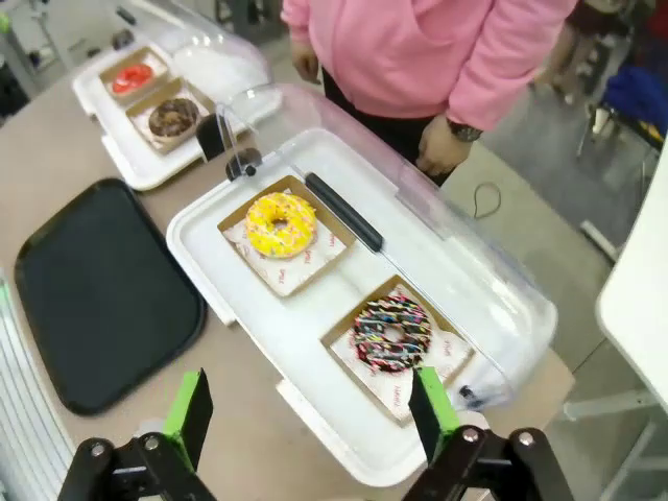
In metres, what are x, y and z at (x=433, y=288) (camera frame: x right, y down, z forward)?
(0.083, 0.026, 0.310)

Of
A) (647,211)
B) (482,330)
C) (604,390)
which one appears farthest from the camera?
(604,390)

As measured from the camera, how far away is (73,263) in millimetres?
499

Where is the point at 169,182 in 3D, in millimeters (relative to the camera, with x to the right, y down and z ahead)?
(-267, -123, 565)

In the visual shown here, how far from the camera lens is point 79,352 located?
1.451ft

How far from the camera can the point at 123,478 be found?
7.8cm

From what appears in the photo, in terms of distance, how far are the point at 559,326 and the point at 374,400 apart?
1.20 meters

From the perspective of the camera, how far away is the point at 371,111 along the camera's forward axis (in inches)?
26.30

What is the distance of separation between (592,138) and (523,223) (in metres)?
0.84

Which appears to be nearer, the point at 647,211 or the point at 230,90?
the point at 230,90

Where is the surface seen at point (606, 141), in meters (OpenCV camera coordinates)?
(1.609, -0.689, 1.752)

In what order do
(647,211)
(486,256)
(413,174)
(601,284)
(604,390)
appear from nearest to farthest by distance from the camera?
(486,256)
(413,174)
(647,211)
(604,390)
(601,284)

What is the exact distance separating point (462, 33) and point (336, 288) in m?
0.39

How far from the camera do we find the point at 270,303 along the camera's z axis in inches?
18.80

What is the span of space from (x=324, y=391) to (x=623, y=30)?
217.6 centimetres

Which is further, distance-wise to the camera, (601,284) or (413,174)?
(601,284)

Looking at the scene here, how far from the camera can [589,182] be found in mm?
1608

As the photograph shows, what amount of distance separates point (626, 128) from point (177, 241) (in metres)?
2.56

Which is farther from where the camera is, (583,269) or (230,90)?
(583,269)

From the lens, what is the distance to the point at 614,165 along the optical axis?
1673 millimetres

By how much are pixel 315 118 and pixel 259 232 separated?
0.536 feet

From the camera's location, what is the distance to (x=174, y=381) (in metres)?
0.43

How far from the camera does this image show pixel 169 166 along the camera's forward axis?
1.803 ft
